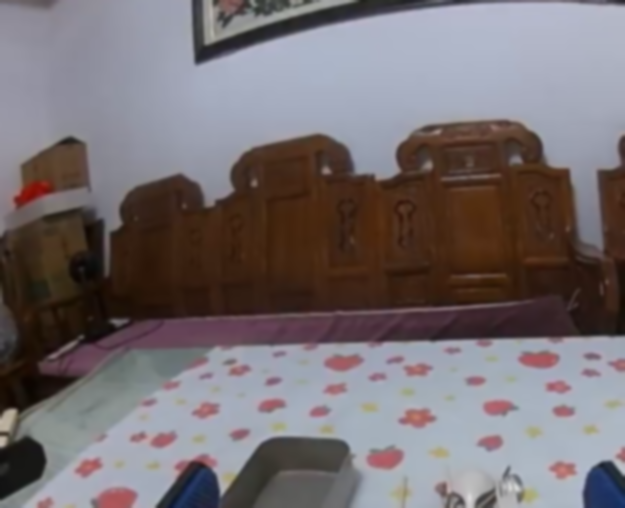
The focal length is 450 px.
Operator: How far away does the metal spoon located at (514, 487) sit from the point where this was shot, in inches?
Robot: The metal spoon located at (514, 487) has a depth from the camera of 15.9in.
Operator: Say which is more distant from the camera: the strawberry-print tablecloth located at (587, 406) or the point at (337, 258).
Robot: Of the strawberry-print tablecloth located at (587, 406) and the point at (337, 258), the more distant from the viewpoint is the point at (337, 258).
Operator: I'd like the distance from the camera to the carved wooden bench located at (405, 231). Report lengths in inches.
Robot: The camera sees the carved wooden bench located at (405, 231) at a depth of 62.6in.
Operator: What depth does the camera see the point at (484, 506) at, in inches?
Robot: From where the picture was taken, the point at (484, 506) is about 15.8in away.
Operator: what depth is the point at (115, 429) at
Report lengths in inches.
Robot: The depth of the point at (115, 429) is 29.6in.
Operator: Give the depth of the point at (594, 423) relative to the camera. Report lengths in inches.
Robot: The range from the camera to the point at (594, 423) is 19.6in.
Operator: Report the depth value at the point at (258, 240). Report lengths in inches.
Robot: The range from the camera to the point at (258, 240) is 72.1in.
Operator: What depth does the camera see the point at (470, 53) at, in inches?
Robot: Seen from the camera, the point at (470, 53) lies at a depth of 58.2in.
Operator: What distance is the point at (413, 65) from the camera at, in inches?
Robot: From where the picture was taken, the point at (413, 65) is about 61.7in away.
